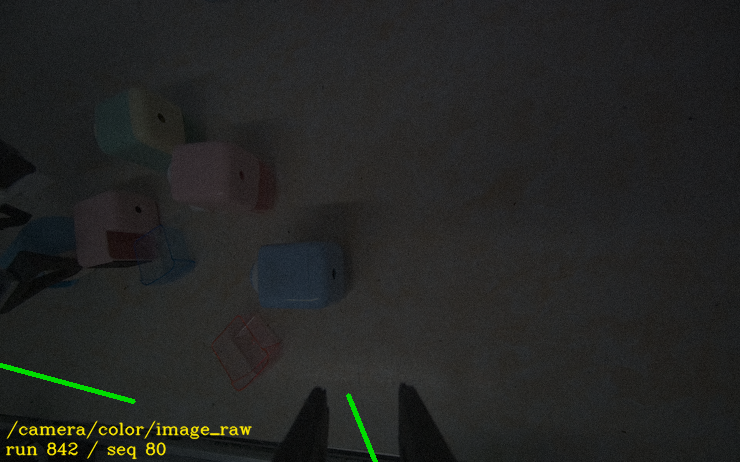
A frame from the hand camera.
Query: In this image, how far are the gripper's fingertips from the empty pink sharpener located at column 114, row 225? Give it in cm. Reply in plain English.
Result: Around 34.8 cm to the empty pink sharpener located at column 114, row 225.
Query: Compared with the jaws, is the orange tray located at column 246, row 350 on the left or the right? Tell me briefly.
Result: Easy: left.
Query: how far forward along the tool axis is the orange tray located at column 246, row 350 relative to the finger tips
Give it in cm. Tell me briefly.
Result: About 16.1 cm.
